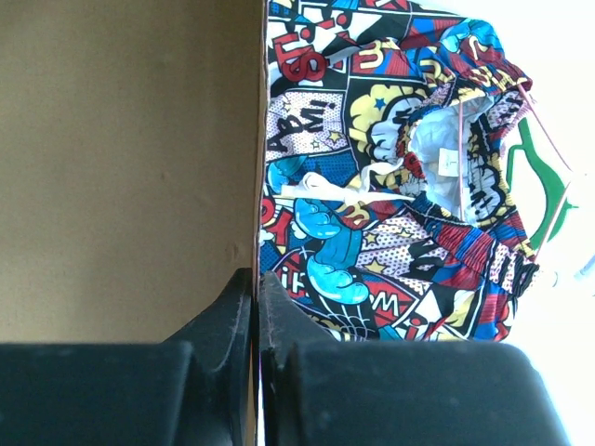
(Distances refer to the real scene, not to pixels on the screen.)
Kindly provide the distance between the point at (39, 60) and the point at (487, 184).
My estimate is 459 mm.

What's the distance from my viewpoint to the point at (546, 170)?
Its depth is about 522 mm.

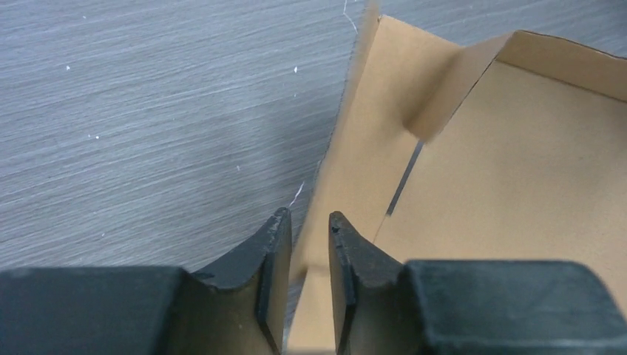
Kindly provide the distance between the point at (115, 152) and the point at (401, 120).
My estimate is 231 mm.

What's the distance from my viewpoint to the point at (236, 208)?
Its depth is about 268 mm.

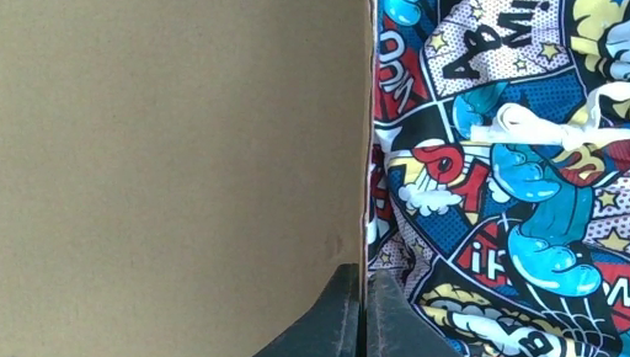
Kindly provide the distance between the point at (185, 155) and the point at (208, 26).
My estimate is 42 mm.

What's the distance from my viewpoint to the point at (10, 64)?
Its depth is about 184 mm.

